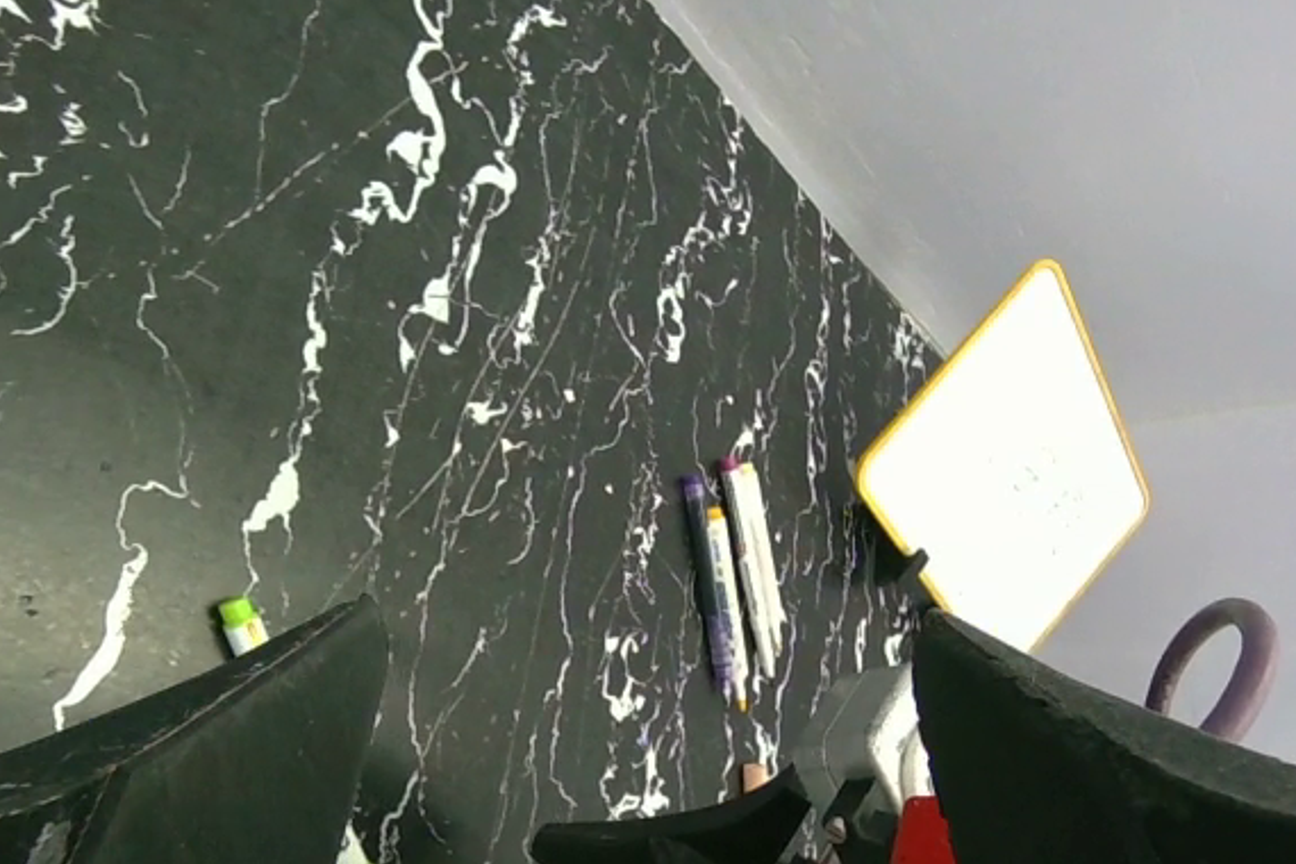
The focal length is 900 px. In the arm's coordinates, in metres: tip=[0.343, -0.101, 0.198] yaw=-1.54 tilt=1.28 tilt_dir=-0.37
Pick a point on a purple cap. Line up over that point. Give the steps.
Purple cap: at (692, 499)
Going straight down, the gripper lands at: (151, 655)
Offset right in the picture ≈ 0.259 m
Offset up in the picture ≈ 0.093 m
Picture right, in the arm's axes = (cos(yaw), sin(yaw)) = (cos(-1.54), sin(-1.54)) = (0.031, -1.000)
Picture up, in the arm's axes = (-sin(yaw), cos(yaw)) = (1.000, 0.031)
Move = offset right * picture right + offset up * picture up = 0.259 * (0.031, -1.000) + 0.093 * (1.000, 0.031) = (0.101, -0.256) m
New position = tip + move = (0.343, -0.101) + (0.101, -0.256) = (0.444, -0.357) m
Distance to move = sqrt(0.101^2 + (-0.256)^2) = 0.275 m
Lined up to begin with (within 0.02 m)? 0.275 >= 0.02, so no
